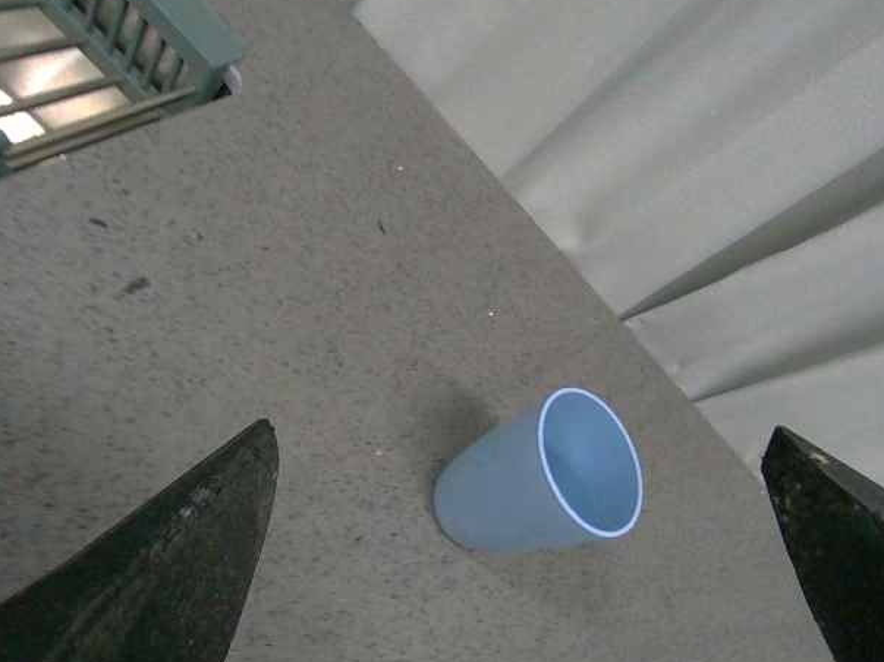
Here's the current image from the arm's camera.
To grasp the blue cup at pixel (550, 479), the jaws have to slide right.
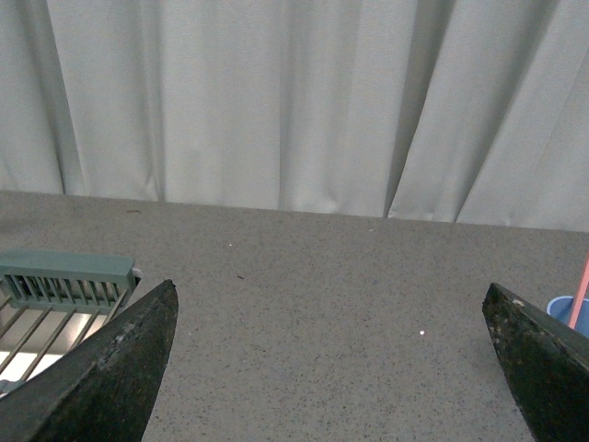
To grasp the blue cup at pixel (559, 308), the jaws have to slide right.
